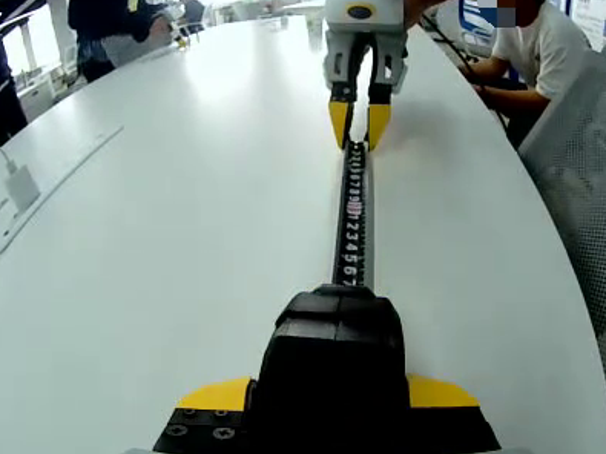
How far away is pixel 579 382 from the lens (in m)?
0.124

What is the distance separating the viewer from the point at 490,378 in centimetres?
14.3

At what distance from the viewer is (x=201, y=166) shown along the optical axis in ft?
1.100

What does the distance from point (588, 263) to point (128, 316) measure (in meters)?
0.372

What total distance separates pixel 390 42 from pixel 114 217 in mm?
329

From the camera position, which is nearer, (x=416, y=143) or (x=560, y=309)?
(x=560, y=309)

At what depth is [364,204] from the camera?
252mm

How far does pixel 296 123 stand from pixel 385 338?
346 millimetres

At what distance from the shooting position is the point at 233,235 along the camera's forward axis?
0.248 metres

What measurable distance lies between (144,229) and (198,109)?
28.3 centimetres

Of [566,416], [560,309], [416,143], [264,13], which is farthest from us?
[264,13]

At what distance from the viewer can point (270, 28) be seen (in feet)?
4.073

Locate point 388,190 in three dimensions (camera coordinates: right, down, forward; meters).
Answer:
(0.074, -0.031, 0.273)

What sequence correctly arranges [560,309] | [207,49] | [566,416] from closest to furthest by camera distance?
[566,416] < [560,309] < [207,49]

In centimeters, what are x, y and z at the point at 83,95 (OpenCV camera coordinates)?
(-71.0, -41.0, 79.7)

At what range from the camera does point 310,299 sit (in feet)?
0.332

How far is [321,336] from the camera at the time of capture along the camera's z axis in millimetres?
87

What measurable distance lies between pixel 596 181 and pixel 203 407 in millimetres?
343

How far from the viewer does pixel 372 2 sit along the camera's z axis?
0.235m

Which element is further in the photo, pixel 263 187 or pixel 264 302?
pixel 263 187

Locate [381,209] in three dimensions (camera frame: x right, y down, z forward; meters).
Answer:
(0.063, -0.014, 0.256)

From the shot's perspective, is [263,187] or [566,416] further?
[263,187]

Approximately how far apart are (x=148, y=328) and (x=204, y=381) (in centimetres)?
5.8
